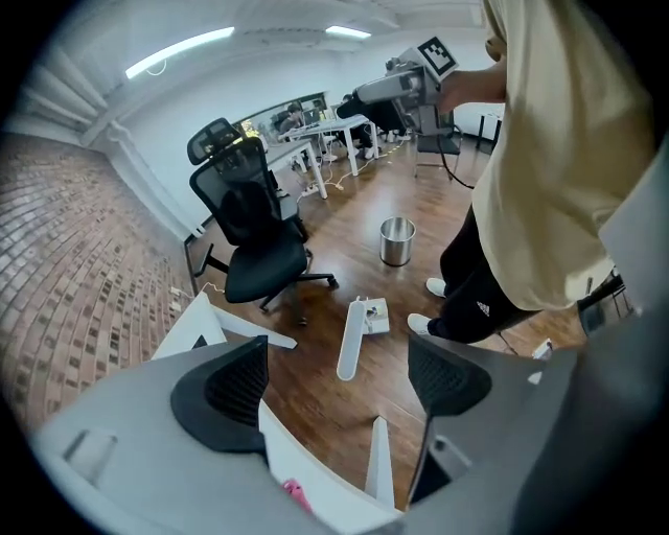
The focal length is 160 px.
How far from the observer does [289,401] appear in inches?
31.04

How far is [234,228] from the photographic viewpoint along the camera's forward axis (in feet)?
2.958

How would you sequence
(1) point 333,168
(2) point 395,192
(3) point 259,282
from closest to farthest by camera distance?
(3) point 259,282
(2) point 395,192
(1) point 333,168

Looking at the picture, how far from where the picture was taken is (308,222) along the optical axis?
174.2 cm

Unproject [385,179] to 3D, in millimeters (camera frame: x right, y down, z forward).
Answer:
(647, -1103, 1913)

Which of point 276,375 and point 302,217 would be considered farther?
point 302,217

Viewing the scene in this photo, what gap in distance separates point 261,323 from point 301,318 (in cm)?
38.5

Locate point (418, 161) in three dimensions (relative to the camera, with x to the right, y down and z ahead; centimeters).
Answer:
(127.8, -156.9, 205.5)

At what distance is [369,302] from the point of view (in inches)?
40.59

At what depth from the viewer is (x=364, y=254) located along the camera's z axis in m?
1.305

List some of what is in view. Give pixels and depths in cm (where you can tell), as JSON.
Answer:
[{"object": "small steel trash can", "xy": [397, 239]}, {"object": "handle", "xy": [350, 349]}, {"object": "dustpan", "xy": [373, 315], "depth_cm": 96.5}]

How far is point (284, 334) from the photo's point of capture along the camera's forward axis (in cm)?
105.8

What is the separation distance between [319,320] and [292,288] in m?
0.298

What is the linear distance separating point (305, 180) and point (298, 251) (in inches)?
84.74

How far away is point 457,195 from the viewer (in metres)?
1.444

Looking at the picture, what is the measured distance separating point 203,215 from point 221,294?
203.9 centimetres

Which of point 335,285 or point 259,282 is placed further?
point 335,285

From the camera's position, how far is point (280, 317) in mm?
1148
